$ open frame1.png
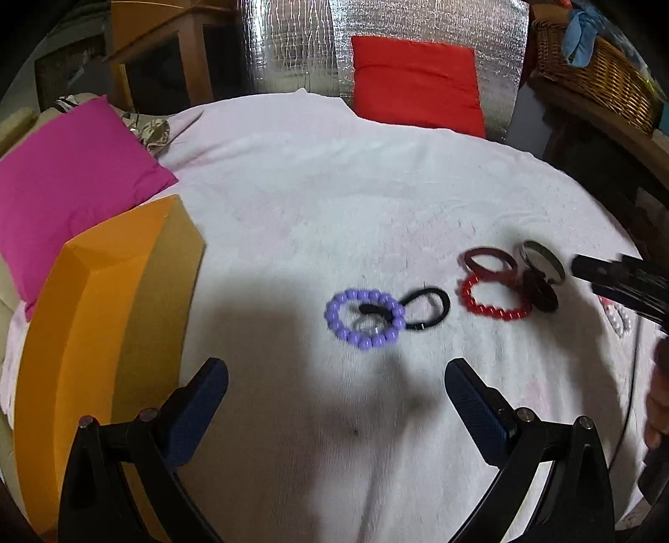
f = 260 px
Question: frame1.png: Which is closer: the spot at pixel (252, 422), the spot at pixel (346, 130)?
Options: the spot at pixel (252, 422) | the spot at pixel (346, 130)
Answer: the spot at pixel (252, 422)

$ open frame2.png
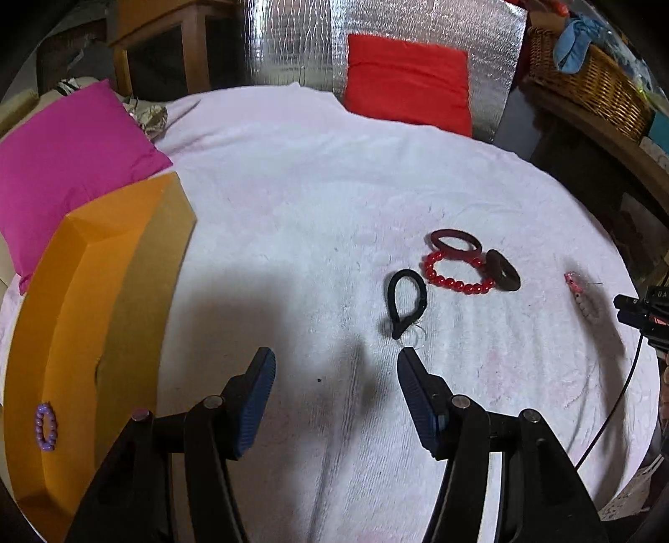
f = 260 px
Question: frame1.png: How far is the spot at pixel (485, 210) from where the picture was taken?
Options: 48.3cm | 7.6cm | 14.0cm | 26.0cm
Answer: 26.0cm

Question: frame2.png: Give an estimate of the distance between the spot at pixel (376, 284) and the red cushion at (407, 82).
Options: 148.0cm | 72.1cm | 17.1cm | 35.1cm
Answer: 72.1cm

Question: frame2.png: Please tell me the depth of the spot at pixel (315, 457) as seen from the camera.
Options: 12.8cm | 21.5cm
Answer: 12.8cm

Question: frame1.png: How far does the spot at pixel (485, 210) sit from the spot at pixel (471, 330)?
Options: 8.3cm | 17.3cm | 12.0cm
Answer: 17.3cm

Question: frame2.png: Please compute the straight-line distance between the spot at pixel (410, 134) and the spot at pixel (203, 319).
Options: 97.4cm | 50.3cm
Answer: 50.3cm

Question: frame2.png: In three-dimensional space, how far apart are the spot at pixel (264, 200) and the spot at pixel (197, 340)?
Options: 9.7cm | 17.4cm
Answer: 17.4cm

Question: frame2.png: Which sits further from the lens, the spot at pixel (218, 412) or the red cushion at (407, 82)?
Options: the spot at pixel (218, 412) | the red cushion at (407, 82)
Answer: the red cushion at (407, 82)

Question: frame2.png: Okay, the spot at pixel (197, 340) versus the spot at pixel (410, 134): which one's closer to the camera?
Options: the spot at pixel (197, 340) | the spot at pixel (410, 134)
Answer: the spot at pixel (197, 340)

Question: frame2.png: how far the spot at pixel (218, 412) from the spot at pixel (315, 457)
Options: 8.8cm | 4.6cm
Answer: 8.8cm

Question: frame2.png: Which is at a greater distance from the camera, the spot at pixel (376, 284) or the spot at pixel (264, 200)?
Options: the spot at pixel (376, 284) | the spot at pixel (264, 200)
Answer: the spot at pixel (264, 200)

